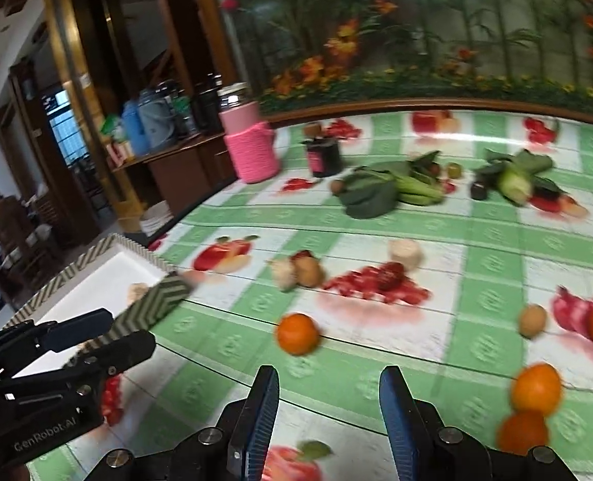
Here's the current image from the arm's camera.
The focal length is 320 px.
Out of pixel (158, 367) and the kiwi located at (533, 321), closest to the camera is the kiwi located at (533, 321).
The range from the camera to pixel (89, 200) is 143.1 inches.
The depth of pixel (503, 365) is 6.6 inches.
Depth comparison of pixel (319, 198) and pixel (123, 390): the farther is pixel (319, 198).
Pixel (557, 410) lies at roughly 4.9 inches from the camera.
